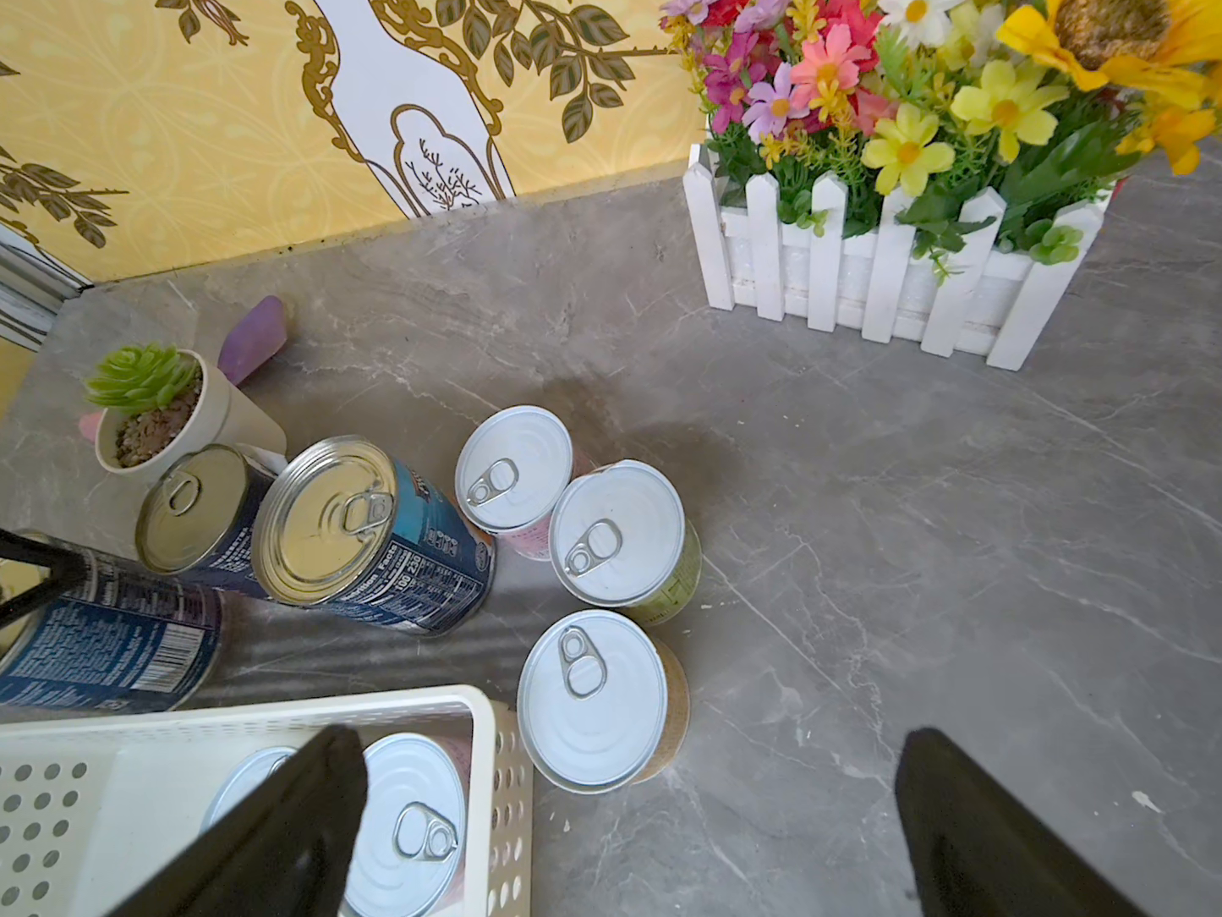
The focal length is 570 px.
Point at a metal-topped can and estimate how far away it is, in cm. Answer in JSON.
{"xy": [368, 546], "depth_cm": 28.6}
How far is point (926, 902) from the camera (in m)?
0.087
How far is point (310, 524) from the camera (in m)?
0.302
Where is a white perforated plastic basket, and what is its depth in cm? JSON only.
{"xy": [69, 804], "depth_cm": 36.7}
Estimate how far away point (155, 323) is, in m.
0.594
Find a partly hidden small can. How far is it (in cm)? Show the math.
Pixel: (627, 553)
Endpoints: (560, 577), (688, 519)
Apparent size = √((688 − 560)² + (577 − 519)²) = 141 px
True size ≈ 7.4 cm
Distance = focal length × true size ÷ apparent size = 570 × 7.4 ÷ 141 = 29.9 cm
